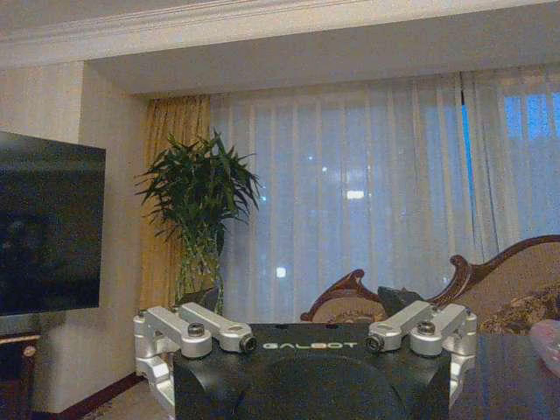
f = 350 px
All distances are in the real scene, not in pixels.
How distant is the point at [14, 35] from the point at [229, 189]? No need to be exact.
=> 1.9 m
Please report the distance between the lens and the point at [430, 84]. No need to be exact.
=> 2.7 m
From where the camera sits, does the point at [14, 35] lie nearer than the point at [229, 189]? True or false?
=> false
